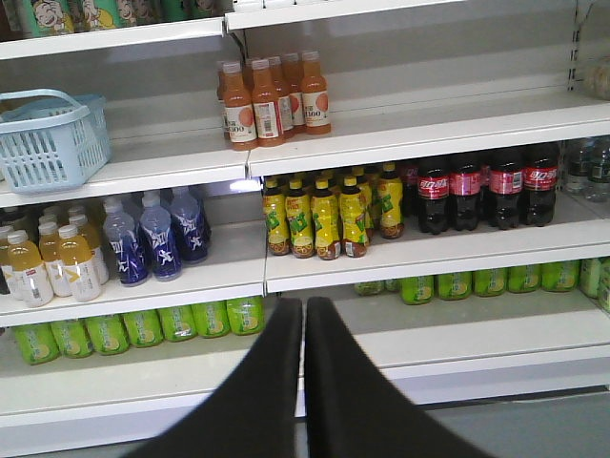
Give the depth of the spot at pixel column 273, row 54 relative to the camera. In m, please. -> Around 1.286 meters
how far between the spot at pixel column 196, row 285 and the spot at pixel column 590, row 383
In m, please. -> Around 1.041 meters
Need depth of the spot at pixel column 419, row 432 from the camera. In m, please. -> Around 0.064 meters
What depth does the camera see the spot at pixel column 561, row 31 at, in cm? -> Around 126.0 centimeters
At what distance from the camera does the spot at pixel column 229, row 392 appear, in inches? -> Around 3.0 inches
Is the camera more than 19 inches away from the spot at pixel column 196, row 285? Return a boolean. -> True
